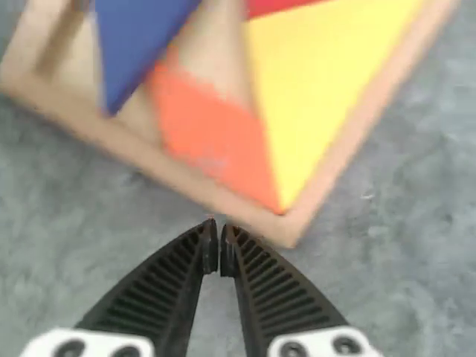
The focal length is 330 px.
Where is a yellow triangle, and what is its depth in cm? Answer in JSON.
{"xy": [316, 53], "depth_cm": 12.0}
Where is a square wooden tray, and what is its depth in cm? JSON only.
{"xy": [47, 70], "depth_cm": 11.5}
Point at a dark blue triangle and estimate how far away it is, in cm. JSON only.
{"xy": [136, 29], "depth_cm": 10.6}
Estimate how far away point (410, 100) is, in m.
0.131
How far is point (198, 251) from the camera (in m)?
0.111
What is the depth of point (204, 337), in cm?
14.3
